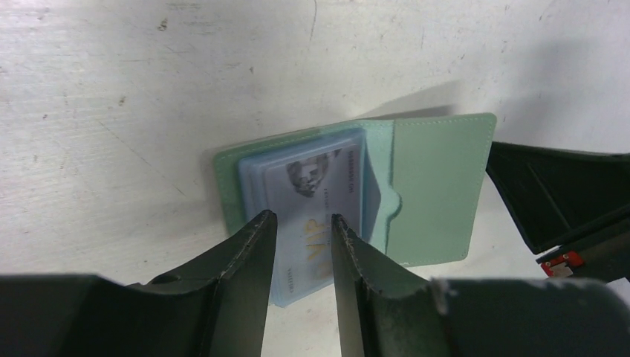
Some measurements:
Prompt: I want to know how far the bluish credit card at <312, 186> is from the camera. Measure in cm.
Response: Around 17 cm

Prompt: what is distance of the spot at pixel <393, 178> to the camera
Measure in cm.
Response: Around 19 cm

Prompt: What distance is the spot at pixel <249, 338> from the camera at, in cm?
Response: Around 9 cm

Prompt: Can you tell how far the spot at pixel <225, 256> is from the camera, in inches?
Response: Around 4 in

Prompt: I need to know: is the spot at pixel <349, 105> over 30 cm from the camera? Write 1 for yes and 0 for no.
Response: 0

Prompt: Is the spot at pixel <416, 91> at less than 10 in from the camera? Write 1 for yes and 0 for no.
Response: 1

